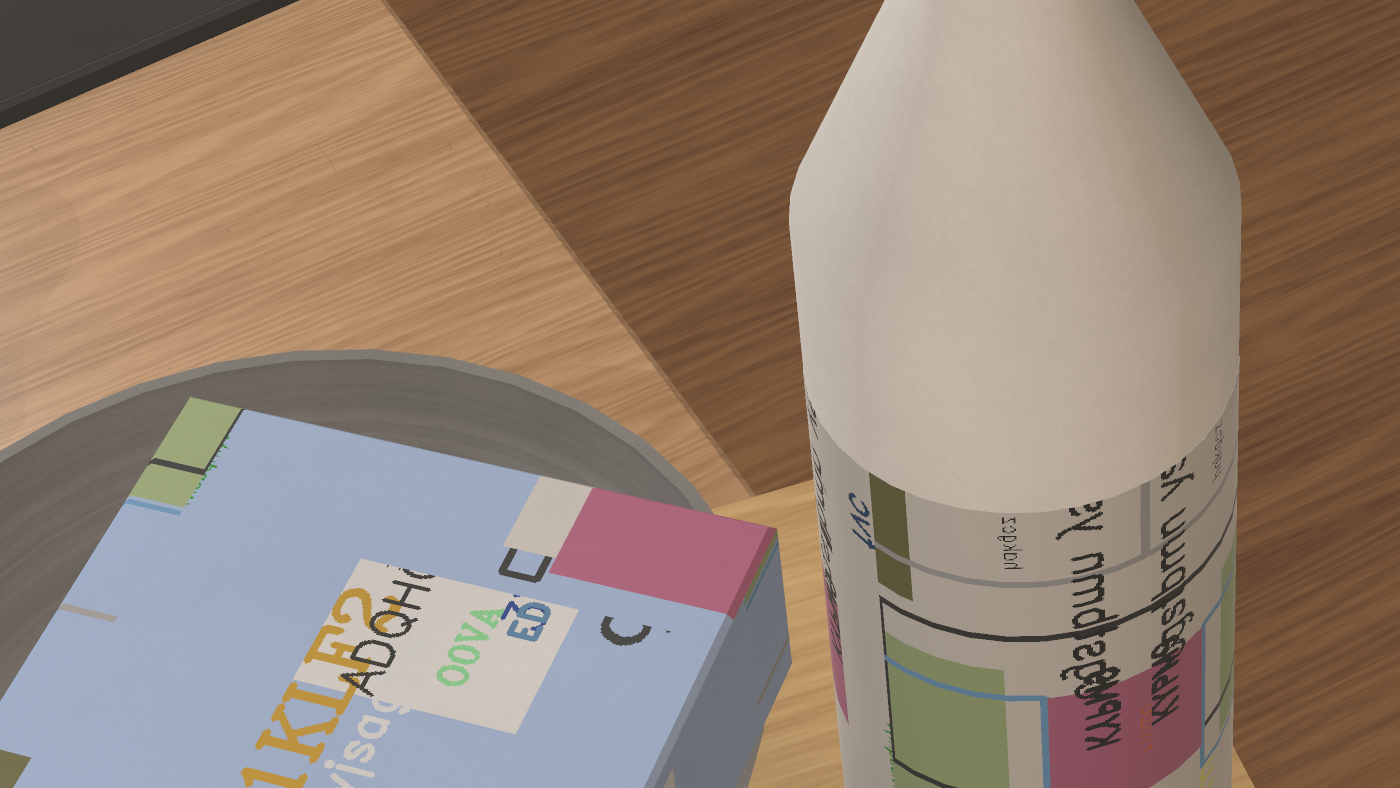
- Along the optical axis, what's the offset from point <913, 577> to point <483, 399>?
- 15.4 cm
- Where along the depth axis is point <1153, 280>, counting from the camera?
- 63.0 cm
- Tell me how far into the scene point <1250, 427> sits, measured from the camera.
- 201.8 cm
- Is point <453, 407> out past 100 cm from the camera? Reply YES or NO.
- NO
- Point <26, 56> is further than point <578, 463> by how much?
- 16.0 cm
